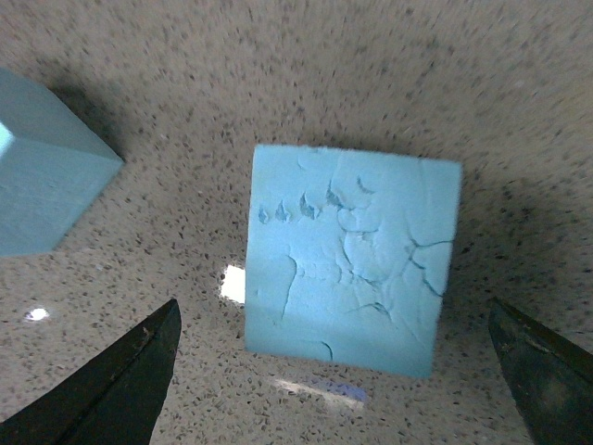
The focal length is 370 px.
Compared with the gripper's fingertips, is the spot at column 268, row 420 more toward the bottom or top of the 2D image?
bottom
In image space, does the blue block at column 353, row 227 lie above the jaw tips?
yes
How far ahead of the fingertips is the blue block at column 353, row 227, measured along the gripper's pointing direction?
0.012 m
